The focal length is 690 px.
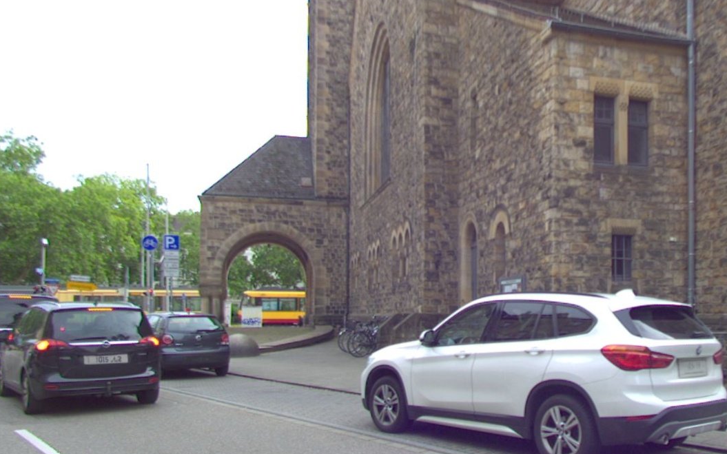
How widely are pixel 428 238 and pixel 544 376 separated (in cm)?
1356

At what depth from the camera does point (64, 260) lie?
81.9 m

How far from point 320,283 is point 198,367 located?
19718 millimetres

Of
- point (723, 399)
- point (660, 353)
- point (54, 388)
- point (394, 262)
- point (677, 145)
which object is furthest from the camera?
point (394, 262)

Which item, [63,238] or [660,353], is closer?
[660,353]

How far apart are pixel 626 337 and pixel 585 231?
806 centimetres

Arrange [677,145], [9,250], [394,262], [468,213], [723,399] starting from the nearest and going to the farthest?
[723,399] → [677,145] → [468,213] → [394,262] → [9,250]

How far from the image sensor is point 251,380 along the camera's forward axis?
15.3 meters

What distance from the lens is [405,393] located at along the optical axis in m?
7.66

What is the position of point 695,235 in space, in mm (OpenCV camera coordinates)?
(6819, 121, 13349)

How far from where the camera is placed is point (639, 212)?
44.1 ft

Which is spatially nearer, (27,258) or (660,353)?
(660,353)

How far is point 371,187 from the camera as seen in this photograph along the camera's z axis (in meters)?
31.3

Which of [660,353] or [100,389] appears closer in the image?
[660,353]

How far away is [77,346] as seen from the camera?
1050 centimetres

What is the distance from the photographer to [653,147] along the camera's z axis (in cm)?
1381

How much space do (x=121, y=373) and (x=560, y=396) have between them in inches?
279

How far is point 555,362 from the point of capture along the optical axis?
5.91 meters

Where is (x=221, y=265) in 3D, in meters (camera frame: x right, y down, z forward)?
(-6.66, 1.87, 34.48)

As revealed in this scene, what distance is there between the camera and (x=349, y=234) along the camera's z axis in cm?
3539

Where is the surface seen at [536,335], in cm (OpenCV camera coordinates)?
(162, 98, 626)

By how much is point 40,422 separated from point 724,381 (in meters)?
8.92

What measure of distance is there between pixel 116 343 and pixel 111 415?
1.04 m
